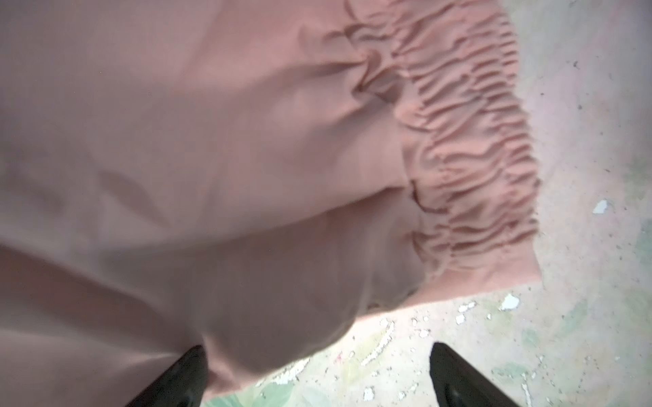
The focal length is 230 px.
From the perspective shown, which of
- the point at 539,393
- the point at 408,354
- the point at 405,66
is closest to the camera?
the point at 405,66

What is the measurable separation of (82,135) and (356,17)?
0.117 m

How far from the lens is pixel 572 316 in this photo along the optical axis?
0.640 feet

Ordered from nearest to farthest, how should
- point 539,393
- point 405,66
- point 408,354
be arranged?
point 405,66 < point 408,354 < point 539,393

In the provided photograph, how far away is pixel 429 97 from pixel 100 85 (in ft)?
0.419

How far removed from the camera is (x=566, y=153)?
164mm

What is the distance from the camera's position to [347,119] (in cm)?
9.1

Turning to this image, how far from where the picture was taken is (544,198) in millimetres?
169

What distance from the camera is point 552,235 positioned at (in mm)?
177

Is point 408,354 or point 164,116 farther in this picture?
point 408,354

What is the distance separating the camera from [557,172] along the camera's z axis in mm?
166

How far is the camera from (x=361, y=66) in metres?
0.090

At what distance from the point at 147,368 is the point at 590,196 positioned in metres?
0.300

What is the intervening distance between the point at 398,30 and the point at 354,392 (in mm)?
219

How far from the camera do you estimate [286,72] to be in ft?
0.304

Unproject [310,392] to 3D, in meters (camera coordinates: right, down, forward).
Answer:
(-0.006, 0.126, 0.179)

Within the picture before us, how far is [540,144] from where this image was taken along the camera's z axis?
0.527 feet

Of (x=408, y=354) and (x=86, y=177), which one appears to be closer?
(x=86, y=177)

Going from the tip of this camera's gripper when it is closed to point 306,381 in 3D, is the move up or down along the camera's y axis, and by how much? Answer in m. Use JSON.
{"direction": "down", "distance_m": 0.065}

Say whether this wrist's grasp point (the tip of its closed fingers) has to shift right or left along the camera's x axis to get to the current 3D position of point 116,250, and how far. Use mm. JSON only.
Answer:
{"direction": "left", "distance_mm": 82}

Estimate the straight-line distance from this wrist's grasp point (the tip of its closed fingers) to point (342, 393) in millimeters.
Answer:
120

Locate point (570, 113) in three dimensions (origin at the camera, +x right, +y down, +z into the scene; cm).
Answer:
(17.5, -6.9, 15.9)

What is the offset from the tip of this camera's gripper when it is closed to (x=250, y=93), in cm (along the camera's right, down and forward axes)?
(-2.8, -10.0, 0.1)

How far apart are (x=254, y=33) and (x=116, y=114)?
2.47 inches

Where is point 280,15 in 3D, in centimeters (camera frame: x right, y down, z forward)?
(-1.4, -7.3, 8.7)
